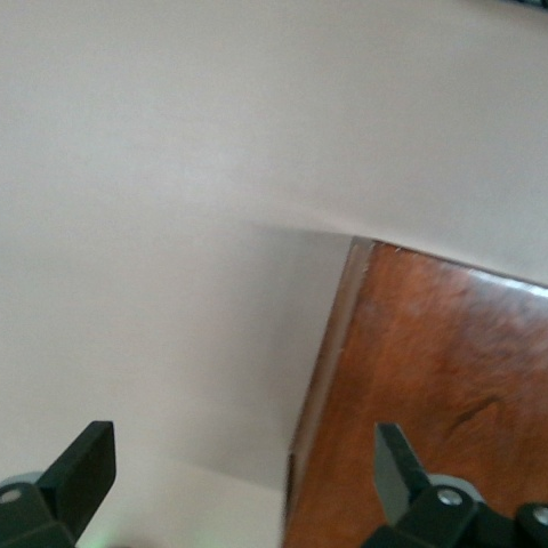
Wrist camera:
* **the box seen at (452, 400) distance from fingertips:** 327 mm
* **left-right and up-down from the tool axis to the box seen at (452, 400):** right 185 mm; down 78 mm
